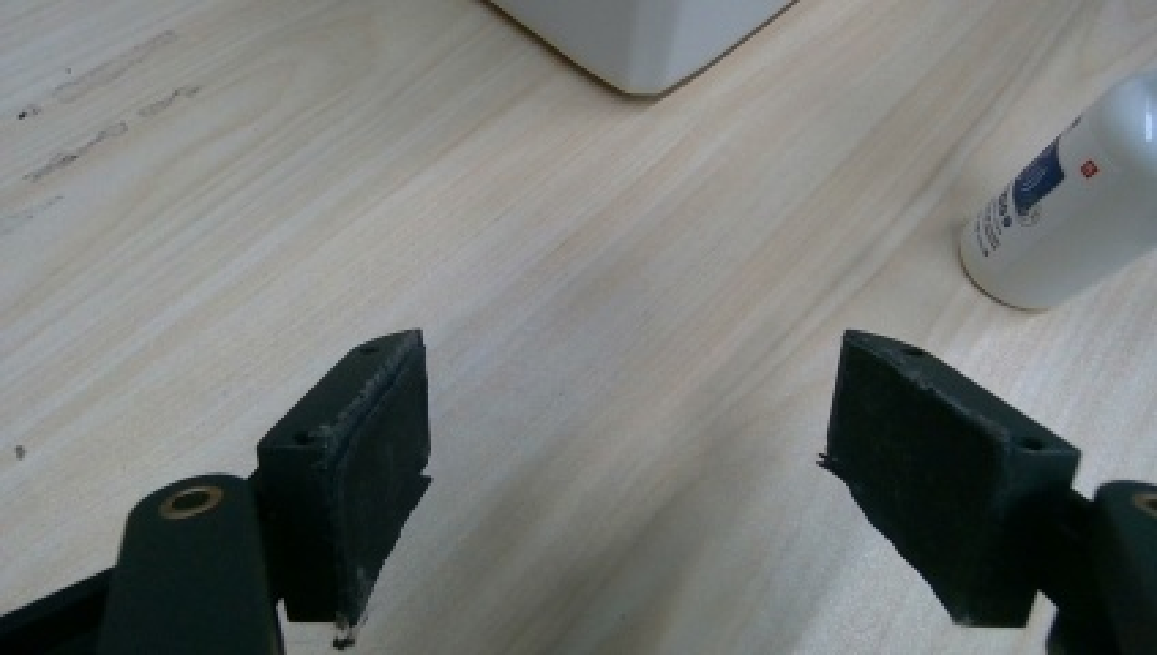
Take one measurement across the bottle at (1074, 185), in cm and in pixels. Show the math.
Physical size ≈ 2.9 cm
Edges: (1040, 150), (1139, 252)
Size in the image = √((1139 − 1040)² + (252 − 150)²) = 142 px
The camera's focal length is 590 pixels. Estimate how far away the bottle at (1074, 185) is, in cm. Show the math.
Distance from the camera = focal length × physical size / size in the image = 590 × 2.9 / 142 = 12.0 cm
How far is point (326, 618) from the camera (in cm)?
6.9
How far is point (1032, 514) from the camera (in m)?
0.067
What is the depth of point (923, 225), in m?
0.164
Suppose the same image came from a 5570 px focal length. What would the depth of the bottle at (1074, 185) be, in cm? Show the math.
Distance from the camera = focal length × physical size / size in the image = 5570 × 2.9 / 142 = 113.8 cm
